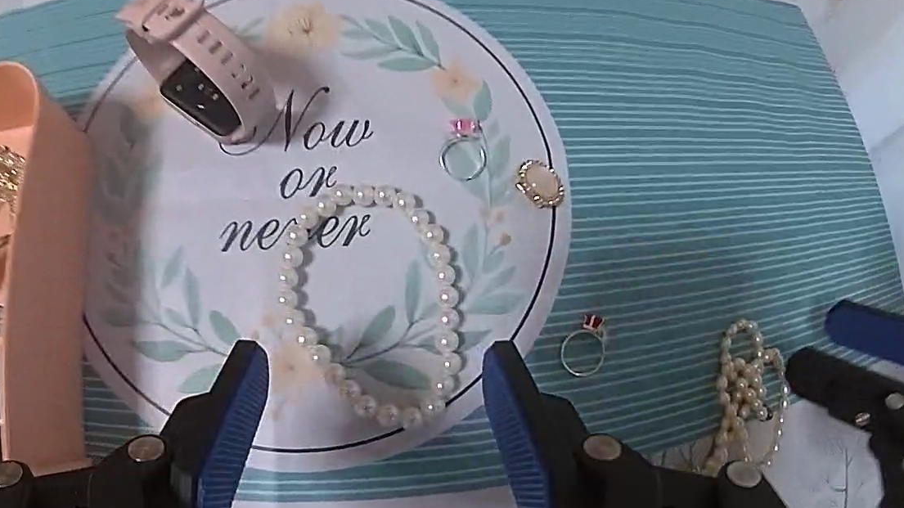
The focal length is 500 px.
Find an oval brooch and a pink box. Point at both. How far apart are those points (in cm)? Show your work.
Oval brooch: at (540, 185), depth ≈ 18.2 cm
Pink box: at (60, 223), depth ≈ 14.8 cm
Difference across the image ≈ 17.1 cm
Depth difference = 18.2 − 14.8 = 3.4 cm
Straight-line distance = √(difference across the image² + depth difference²) = √(17.1² + 3.4²) = 17.4 cm
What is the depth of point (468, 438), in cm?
15.2
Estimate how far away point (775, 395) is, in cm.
15.5
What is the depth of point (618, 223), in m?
0.178
